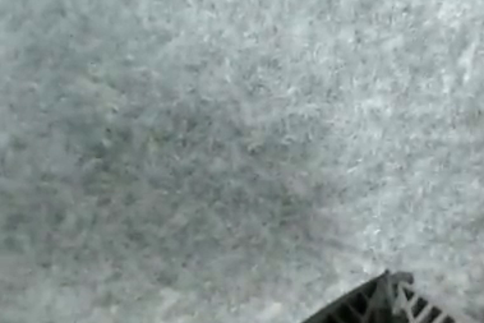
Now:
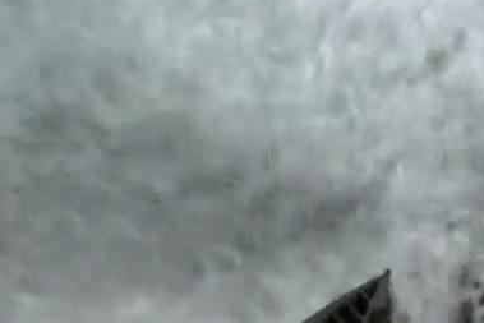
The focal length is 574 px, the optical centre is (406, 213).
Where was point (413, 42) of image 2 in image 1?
out of view
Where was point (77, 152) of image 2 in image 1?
[214, 150]
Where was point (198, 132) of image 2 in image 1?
[334, 138]
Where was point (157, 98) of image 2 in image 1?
[296, 102]
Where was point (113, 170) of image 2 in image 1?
[248, 170]
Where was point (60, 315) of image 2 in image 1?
[190, 311]
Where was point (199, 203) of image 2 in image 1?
[331, 209]
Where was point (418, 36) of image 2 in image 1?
out of view
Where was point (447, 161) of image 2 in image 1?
out of view
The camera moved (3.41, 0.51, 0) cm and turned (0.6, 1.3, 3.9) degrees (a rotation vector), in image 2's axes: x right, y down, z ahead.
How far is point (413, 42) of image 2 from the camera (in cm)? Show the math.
Same point in image 1: out of view, so can't triangulate
Estimated depth ≈ 17.2 cm
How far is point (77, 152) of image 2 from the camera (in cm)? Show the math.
Same point in image 1: (214, 150)
Lens distortion: small
Without the rotation = (214, 150) rotated by (-0.6, -1.3, -3.9) degrees = (196, 169)
Disparity in x = 196 - 77 = 119 px
Pixels from centre = 196 - 406 = -210 px
Depth = (focal length * move right - pixels from centre * move ahead) / disparity = (574 * 3.41 - (-210) * 0) / 119 = (1957.34 - 0) / 119 = 1957.34 / 119 = 16.4 cm
